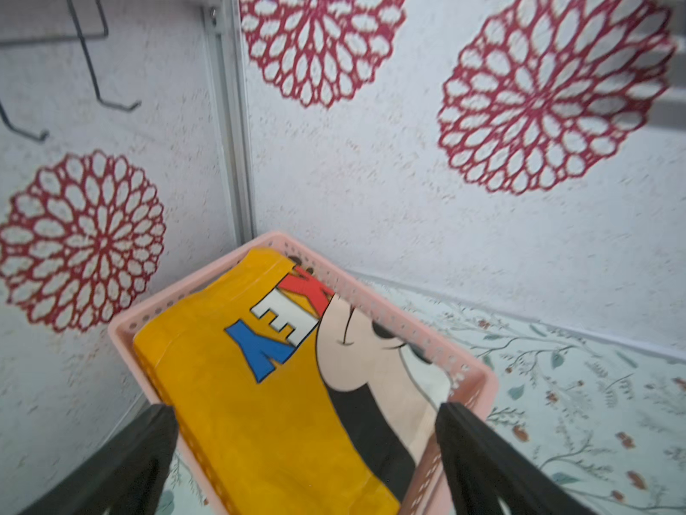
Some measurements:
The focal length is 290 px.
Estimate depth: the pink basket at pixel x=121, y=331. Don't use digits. twenty-nine centimetres
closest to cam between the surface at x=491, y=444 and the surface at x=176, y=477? the surface at x=491, y=444
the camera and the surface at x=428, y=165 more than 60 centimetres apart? no
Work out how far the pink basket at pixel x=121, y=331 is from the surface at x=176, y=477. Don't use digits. fifteen centimetres
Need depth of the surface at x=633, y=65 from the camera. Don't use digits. thirty-one centimetres
